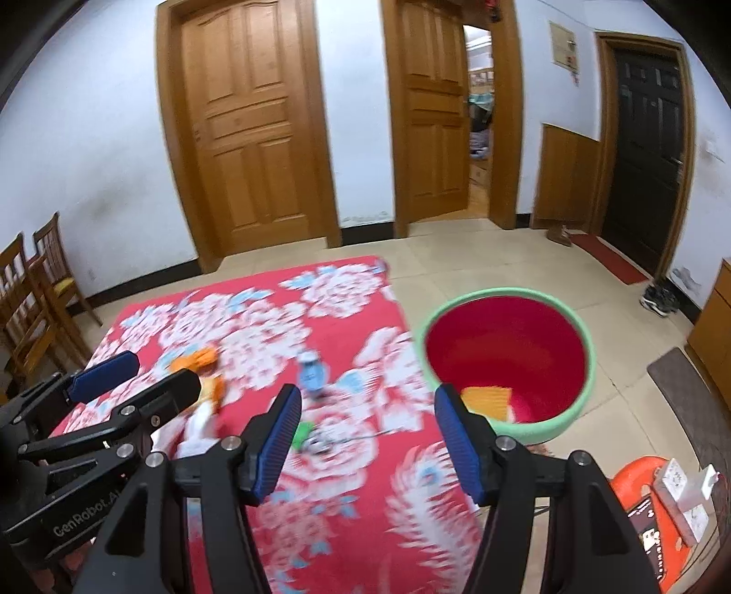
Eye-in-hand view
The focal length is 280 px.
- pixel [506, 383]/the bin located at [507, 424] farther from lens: pixel [506, 383]
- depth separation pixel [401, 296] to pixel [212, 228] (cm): 35.5
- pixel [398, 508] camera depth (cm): 17.5
